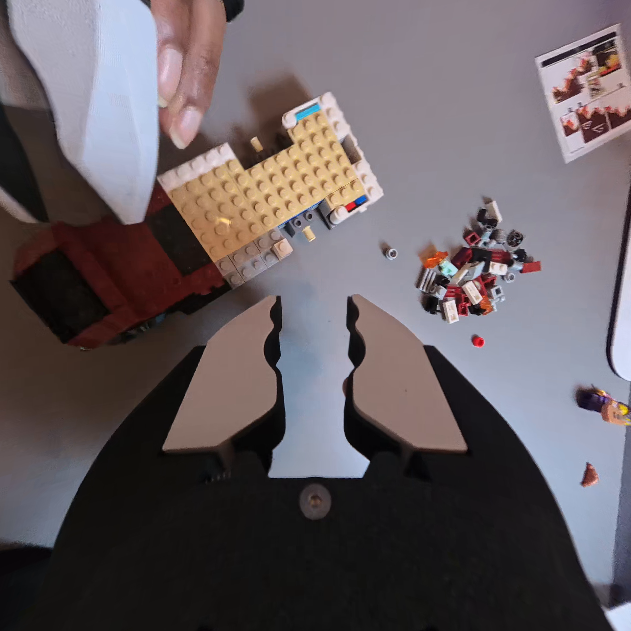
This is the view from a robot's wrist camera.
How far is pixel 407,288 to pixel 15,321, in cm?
About 22.7 centimetres.
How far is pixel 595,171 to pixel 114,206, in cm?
About 34.7 centimetres.
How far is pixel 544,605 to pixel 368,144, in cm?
About 20.8 centimetres.
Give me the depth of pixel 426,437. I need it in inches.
About 2.5 inches.
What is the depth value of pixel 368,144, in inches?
About 6.9 inches.
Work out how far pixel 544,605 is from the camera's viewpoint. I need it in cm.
About 3.8 centimetres.
